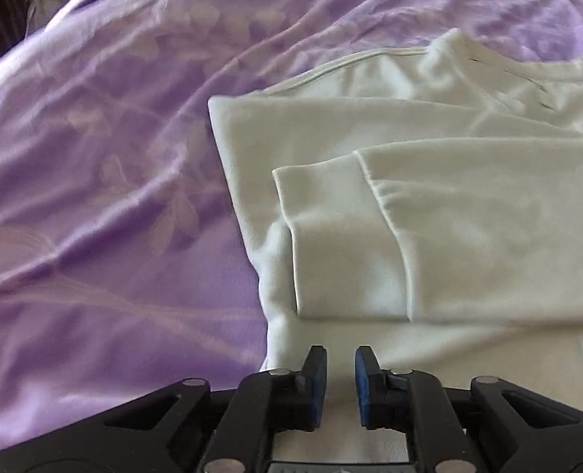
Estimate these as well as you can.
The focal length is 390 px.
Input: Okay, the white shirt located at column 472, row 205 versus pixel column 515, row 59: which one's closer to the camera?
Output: white shirt located at column 472, row 205
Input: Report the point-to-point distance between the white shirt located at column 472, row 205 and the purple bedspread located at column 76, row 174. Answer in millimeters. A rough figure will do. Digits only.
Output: 251
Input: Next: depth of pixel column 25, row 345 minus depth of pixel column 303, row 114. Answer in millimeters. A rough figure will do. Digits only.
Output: -97
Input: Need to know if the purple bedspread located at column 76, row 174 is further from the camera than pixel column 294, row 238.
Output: Yes.
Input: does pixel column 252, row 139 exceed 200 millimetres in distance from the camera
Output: Yes.
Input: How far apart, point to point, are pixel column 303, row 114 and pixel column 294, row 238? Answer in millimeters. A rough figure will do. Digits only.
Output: 107
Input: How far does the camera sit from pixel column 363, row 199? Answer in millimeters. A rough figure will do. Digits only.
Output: 222
